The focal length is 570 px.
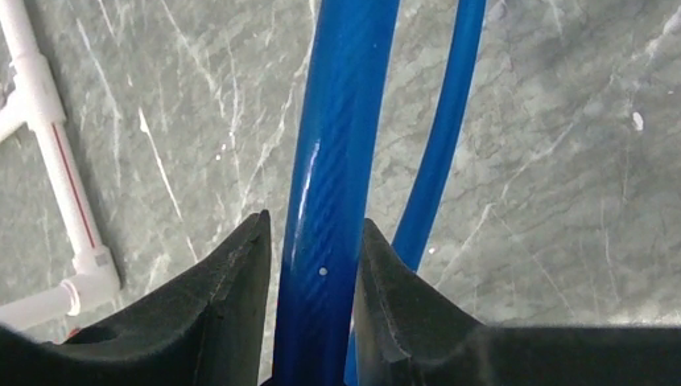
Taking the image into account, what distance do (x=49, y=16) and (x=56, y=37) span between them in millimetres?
21

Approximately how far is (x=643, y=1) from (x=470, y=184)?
12.0cm

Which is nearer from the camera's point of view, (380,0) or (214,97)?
(380,0)

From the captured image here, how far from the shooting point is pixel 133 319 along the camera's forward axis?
0.080 metres

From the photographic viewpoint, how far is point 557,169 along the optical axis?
0.925 ft

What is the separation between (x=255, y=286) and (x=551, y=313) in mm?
226

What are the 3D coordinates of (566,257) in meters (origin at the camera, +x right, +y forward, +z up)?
(0.112, 0.289, -0.032)

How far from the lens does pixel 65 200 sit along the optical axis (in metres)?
0.524

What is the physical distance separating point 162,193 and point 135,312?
0.408 meters

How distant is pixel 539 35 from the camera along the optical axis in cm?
27.2

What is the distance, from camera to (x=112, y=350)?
0.061 m

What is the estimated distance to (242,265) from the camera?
10.6cm

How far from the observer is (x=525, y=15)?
0.897ft

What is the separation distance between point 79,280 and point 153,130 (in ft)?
0.506

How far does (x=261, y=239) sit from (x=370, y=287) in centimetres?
3.8

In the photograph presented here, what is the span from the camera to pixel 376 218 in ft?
1.156

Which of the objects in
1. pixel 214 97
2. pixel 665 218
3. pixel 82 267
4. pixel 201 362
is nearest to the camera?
pixel 201 362

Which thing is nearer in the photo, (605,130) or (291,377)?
(291,377)

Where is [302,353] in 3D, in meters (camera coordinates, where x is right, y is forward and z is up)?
(-0.007, 0.106, -0.029)

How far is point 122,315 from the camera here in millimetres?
83

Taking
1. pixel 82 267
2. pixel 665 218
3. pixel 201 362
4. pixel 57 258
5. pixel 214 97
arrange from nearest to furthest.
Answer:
1. pixel 201 362
2. pixel 665 218
3. pixel 214 97
4. pixel 82 267
5. pixel 57 258

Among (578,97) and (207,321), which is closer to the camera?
(207,321)

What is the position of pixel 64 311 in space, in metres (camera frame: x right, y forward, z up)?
(-0.239, 0.496, -0.102)
